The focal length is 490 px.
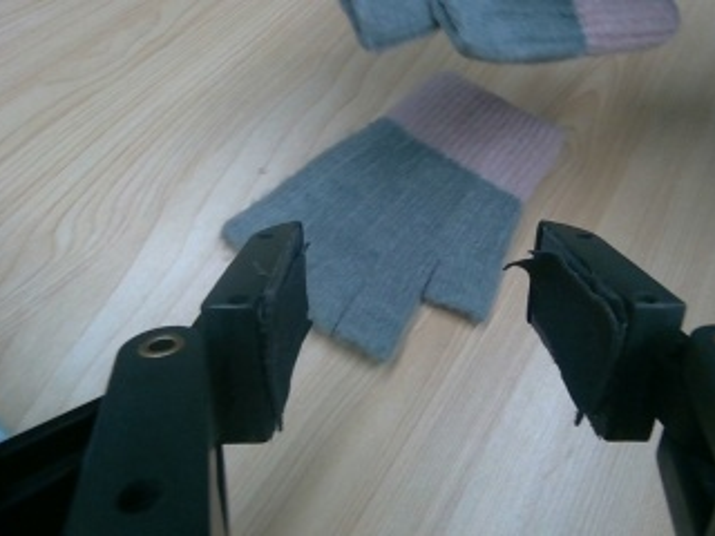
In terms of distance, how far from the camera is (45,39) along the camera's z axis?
26.8cm

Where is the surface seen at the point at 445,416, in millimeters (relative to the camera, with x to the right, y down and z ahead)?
(35, 58, 189)

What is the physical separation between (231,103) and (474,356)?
17.8 centimetres

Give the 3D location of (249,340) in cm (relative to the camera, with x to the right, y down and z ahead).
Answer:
(-1.7, 1.2, 7.9)

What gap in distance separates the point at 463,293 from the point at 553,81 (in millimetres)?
166

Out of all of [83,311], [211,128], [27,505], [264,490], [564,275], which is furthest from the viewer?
[211,128]

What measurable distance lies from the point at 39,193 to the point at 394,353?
17.3 centimetres

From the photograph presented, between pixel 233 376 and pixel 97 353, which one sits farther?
pixel 97 353

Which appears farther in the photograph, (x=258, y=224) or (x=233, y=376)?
(x=258, y=224)

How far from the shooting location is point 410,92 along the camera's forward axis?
271mm

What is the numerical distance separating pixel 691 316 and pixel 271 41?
26.7 cm

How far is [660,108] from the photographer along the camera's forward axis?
0.284m

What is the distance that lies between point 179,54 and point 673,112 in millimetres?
293

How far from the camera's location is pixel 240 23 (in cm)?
28.9

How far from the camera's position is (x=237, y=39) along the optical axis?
11.10 inches

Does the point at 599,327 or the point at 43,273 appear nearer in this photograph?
the point at 599,327

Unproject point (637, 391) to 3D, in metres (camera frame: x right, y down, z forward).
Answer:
(0.046, 0.020, 0.077)

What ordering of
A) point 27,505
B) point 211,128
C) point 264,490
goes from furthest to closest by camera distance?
point 211,128 → point 264,490 → point 27,505

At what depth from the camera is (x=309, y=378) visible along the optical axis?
7.55 inches

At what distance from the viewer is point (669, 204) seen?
249 millimetres

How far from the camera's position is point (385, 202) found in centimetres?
22.2

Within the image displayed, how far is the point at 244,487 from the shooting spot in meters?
0.172

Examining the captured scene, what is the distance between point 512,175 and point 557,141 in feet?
0.135
